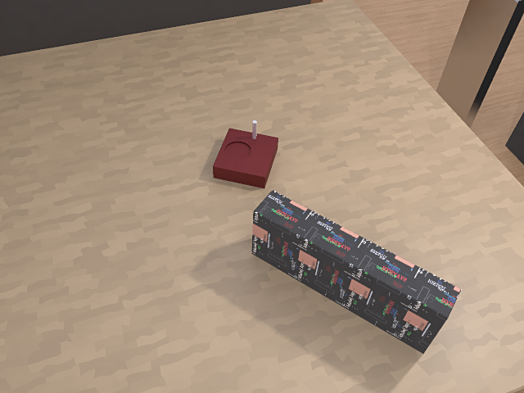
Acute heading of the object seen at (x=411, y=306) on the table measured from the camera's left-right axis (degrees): 34
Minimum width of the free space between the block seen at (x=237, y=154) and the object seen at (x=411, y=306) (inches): 2.7
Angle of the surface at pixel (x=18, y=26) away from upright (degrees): 0
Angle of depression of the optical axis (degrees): 50
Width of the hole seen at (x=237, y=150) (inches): 1.3
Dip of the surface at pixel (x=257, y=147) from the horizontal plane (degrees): 0
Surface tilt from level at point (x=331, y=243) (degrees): 0
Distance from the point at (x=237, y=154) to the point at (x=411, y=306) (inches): 11.5
